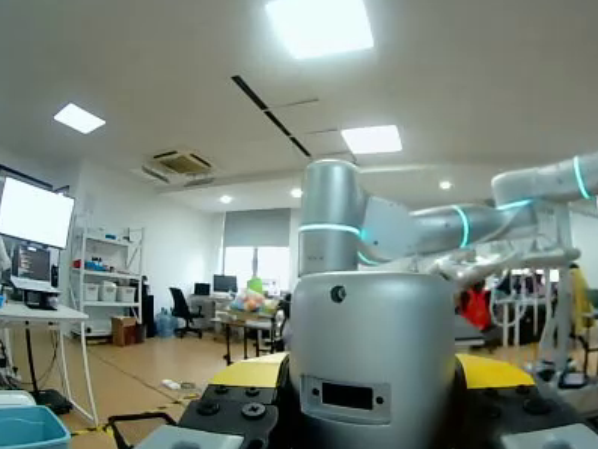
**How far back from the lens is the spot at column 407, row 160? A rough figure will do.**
3.9 m

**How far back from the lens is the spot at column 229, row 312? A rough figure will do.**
2.3 m

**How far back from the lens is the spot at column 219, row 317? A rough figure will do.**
2.3 m

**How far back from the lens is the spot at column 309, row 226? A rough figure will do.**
0.5 m

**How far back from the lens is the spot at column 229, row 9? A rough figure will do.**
1.7 m

